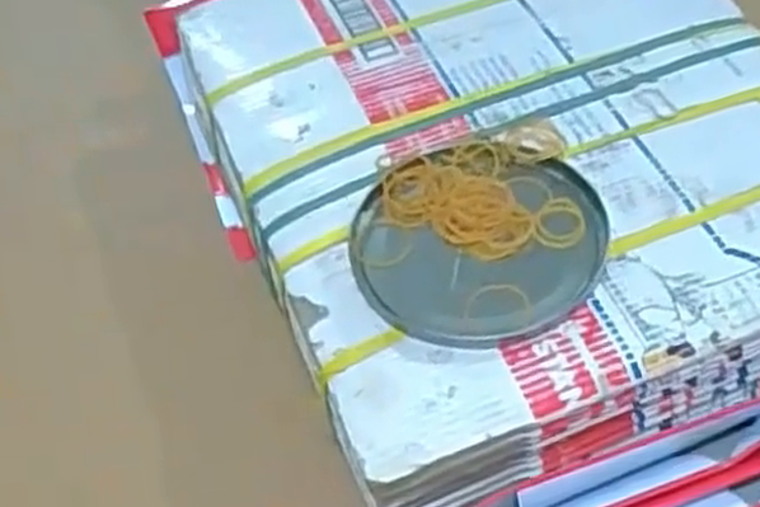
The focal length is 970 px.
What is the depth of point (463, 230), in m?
0.651
